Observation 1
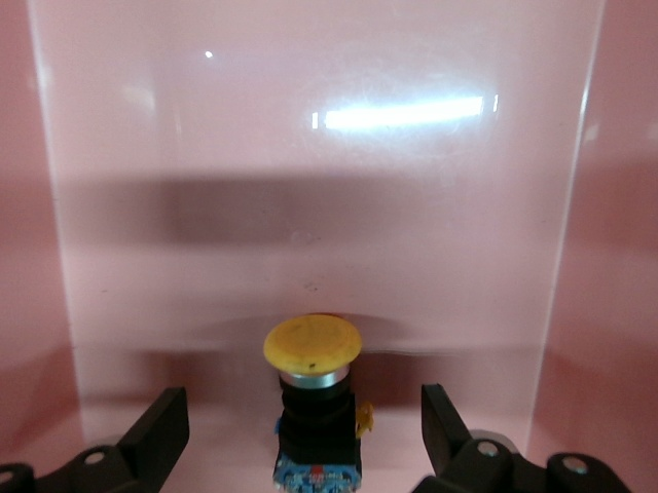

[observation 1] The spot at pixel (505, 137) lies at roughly 0.16 m from the camera.
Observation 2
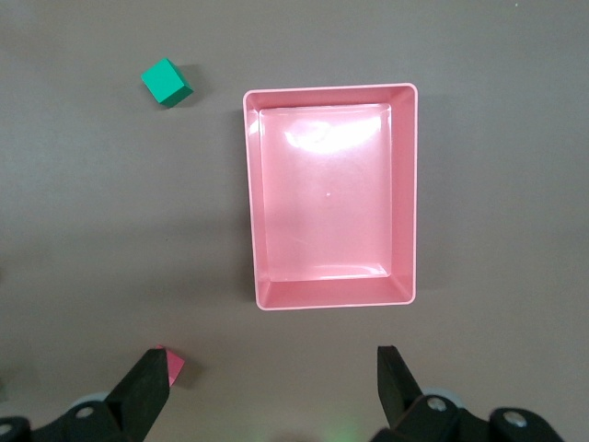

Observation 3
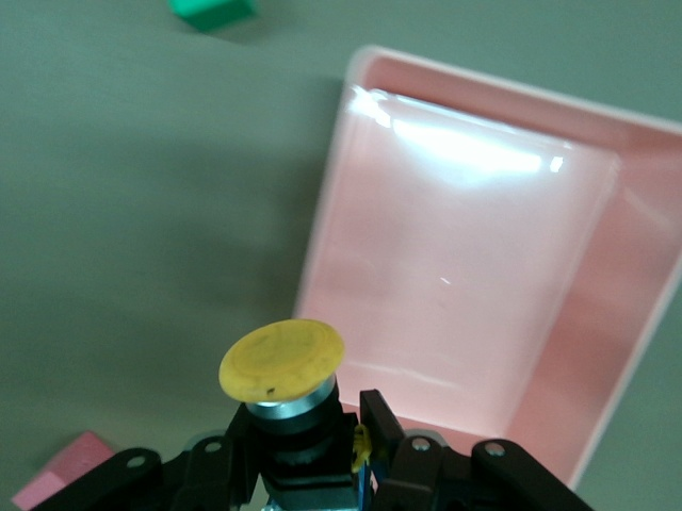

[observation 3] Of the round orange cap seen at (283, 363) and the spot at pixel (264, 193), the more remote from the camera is the spot at pixel (264, 193).
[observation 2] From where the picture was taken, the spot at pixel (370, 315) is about 0.65 m away.
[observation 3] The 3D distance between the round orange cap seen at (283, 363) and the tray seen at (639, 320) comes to 0.29 m.
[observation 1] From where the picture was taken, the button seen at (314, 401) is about 0.15 m away.
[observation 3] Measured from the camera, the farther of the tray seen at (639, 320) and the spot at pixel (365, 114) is the spot at pixel (365, 114).
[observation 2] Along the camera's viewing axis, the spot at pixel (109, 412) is 0.10 m out.
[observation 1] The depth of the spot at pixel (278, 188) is 0.17 m.
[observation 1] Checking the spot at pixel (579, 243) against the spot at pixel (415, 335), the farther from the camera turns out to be the spot at pixel (415, 335).
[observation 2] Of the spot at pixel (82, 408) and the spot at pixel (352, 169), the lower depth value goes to the spot at pixel (82, 408).
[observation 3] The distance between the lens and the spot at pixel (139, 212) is 0.38 m.
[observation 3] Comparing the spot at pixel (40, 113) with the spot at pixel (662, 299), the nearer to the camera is the spot at pixel (662, 299).
